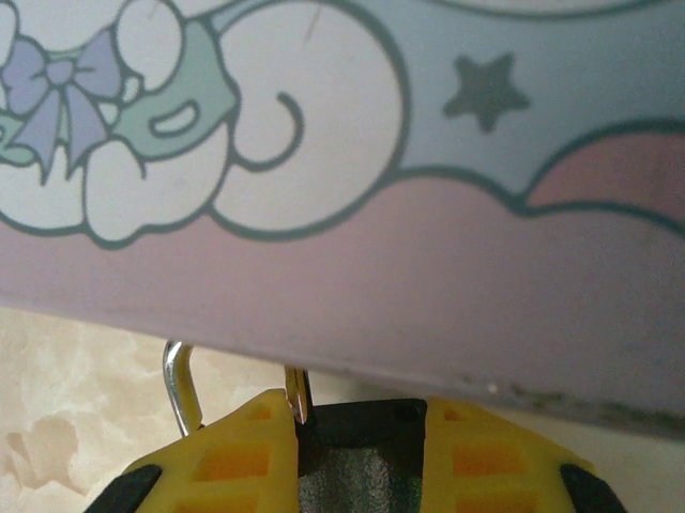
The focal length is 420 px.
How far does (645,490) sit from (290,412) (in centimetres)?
7.5

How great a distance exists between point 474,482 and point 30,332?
0.17m

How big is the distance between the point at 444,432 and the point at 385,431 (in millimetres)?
10

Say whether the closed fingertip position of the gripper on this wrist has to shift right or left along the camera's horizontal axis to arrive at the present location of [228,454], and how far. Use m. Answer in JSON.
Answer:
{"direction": "left", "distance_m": 0.019}

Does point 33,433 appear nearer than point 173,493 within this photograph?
No

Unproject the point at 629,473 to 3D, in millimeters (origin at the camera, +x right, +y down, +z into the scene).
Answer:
(60, 45, 87)

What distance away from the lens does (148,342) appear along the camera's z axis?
137mm

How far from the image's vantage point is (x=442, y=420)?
77mm

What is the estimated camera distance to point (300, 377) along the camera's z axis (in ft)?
0.28

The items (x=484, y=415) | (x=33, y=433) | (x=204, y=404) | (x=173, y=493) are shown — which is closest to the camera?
(x=173, y=493)

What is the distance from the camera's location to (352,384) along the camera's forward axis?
0.365 feet

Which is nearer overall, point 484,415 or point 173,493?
point 173,493

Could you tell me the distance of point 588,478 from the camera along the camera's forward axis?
0.200 feet

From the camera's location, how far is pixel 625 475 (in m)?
0.09

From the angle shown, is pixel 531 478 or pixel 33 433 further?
pixel 33 433

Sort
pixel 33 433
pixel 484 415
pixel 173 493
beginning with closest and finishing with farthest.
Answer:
1. pixel 173 493
2. pixel 484 415
3. pixel 33 433

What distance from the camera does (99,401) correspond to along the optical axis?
0.478 feet

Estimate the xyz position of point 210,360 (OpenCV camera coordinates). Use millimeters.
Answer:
(-40, 31, 128)

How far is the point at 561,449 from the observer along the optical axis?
2.69 inches

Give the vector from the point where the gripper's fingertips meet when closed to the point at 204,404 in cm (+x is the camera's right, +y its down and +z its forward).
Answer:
(-4.3, 0.9, 3.5)

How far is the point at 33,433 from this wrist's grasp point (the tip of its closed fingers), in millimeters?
138

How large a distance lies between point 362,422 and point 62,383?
0.431ft

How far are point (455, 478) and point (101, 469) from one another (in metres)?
0.14

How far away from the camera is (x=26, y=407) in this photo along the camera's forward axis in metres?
0.16

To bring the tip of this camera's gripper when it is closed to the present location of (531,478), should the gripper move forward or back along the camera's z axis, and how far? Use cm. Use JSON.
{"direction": "back", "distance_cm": 3.3}

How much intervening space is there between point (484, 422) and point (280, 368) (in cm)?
6.1

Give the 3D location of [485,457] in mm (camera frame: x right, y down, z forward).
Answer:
(22, 31, 66)
